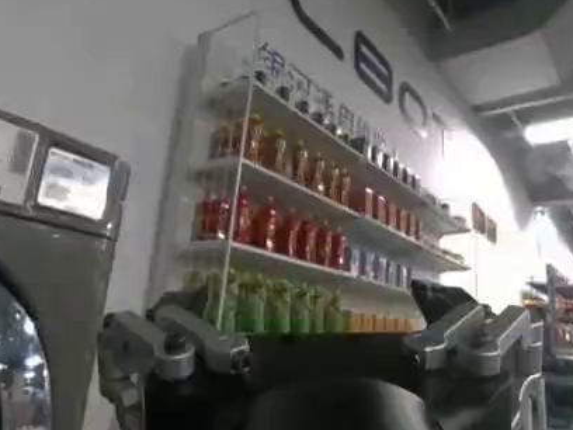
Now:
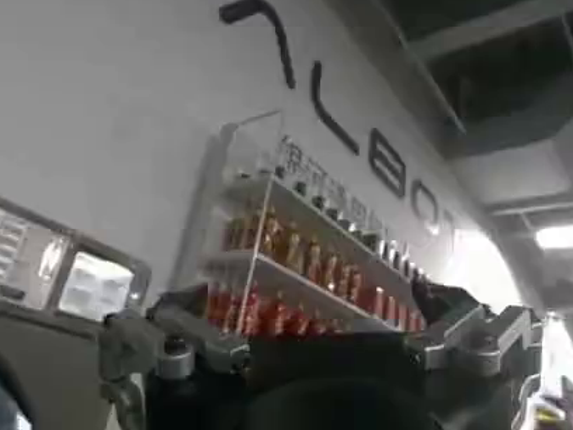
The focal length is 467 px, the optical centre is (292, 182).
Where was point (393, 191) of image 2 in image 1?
[381, 95]
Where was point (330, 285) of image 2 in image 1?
[320, 187]
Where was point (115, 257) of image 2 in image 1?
[93, 155]
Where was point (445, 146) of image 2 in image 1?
[432, 47]
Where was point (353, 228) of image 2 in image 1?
[340, 131]
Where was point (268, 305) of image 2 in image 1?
[260, 210]
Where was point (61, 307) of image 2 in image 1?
[40, 201]
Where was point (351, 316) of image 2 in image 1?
[343, 217]
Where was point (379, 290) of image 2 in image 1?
[369, 191]
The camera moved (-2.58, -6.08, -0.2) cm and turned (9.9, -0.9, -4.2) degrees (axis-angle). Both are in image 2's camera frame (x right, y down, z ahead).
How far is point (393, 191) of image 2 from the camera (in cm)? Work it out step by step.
In image 1: (381, 95)
Lens distortion: small
Without the rotation = (381, 95) rotated by (-9.9, 0.9, 4.2) degrees = (390, 183)
Shift in y = 183 - 191 = -8 px, too small to triangulate
Depth ≈ 359.7 cm
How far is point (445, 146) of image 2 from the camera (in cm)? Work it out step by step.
In image 1: (432, 47)
Lens distortion: small
Without the rotation = (432, 47) rotated by (-9.9, 0.9, 4.2) degrees = (442, 141)
Shift in y = 141 - 146 = -5 px, too small to triangulate
Depth ≈ 479.3 cm
